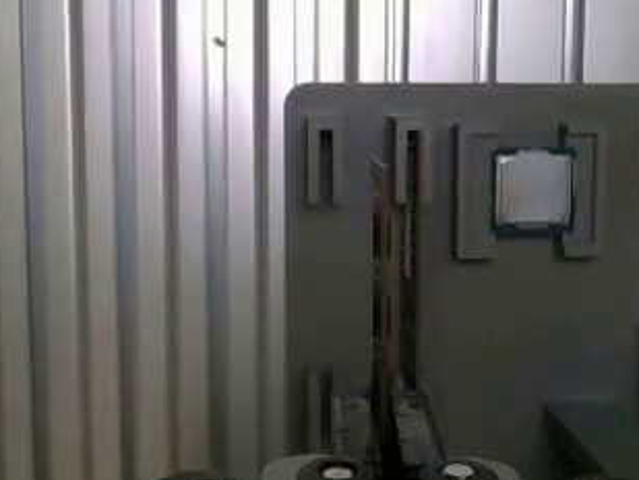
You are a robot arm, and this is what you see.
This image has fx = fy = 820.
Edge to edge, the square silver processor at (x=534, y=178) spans 33 mm.
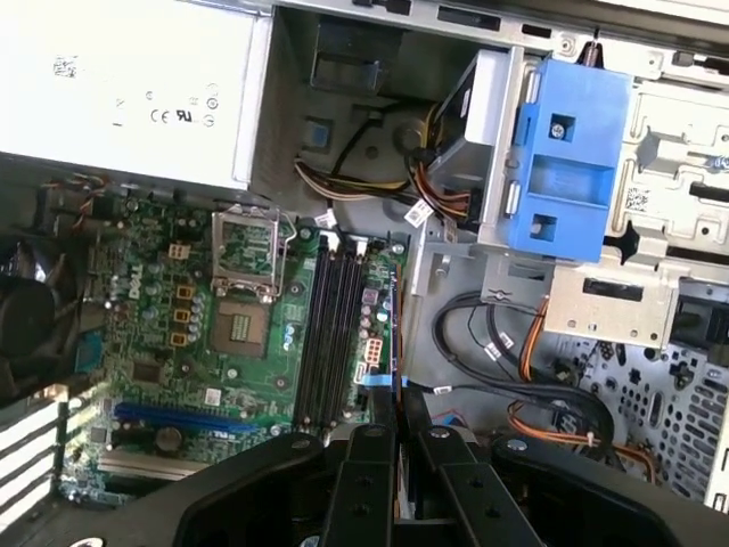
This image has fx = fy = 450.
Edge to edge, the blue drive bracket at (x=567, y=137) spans 45 mm.
